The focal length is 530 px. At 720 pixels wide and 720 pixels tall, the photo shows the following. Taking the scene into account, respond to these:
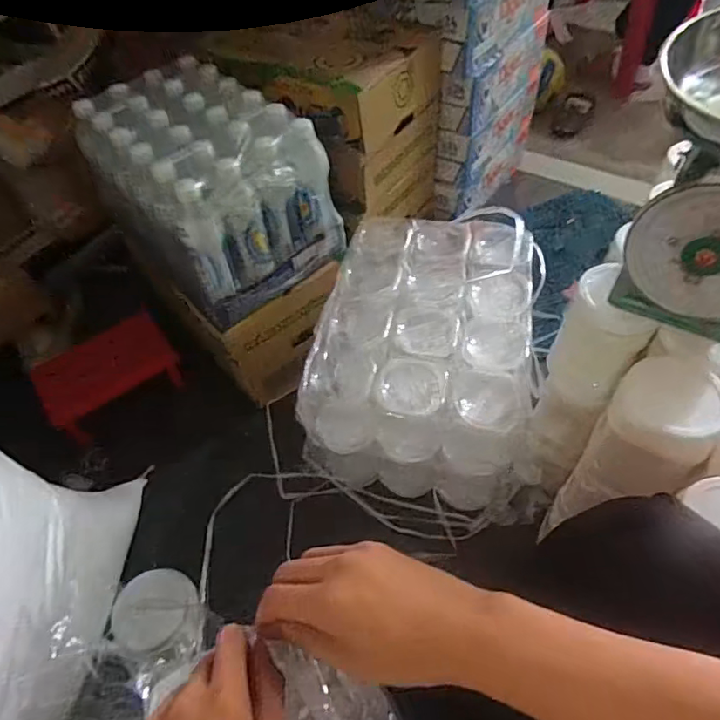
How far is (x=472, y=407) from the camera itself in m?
0.649

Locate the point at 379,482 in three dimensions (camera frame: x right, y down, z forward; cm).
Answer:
(3.2, 20.0, 86.6)

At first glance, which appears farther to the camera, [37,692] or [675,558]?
[37,692]

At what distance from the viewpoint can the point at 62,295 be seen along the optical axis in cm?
115.8

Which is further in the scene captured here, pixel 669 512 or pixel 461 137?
pixel 461 137

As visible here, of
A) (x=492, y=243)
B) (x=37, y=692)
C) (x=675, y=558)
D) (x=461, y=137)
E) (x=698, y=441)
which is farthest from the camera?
(x=461, y=137)

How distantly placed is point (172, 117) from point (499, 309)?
24.77 inches

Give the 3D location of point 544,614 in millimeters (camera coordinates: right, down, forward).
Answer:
(108, 149, 311)

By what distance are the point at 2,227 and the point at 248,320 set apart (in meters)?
0.647

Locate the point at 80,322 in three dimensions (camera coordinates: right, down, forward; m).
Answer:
(-0.633, -0.086, 1.198)

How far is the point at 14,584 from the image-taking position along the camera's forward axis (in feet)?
1.912

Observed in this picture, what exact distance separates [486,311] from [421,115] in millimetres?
474

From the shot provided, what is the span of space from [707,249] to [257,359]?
66.4cm

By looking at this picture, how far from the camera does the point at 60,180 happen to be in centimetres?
115.0

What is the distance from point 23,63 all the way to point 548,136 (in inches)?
60.73

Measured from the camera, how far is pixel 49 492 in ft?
2.343

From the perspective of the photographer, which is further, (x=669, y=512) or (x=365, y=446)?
(x=365, y=446)

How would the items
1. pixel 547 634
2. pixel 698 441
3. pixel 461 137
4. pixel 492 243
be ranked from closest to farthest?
pixel 547 634
pixel 698 441
pixel 492 243
pixel 461 137

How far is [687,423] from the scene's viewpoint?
488 mm

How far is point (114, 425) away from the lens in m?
1.048

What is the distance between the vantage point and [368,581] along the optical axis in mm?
325

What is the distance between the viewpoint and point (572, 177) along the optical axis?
1737 mm

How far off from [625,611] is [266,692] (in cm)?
26.8
